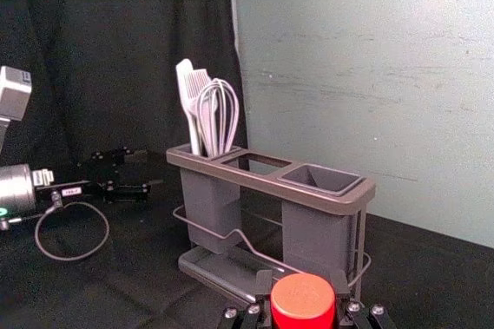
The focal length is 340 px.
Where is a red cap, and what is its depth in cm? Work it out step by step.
Location: (301, 298)
Edge pixels: (272, 312), (333, 312)
Size in pixels = 333 - 272 = 61 px
True size ≈ 2.4 cm
Depth = focal length * true size / size in pixels = 340 * 2.4 / 61 = 13.4 cm
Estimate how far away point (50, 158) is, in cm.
79.9
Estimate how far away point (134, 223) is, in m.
0.556
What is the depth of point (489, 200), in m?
0.727
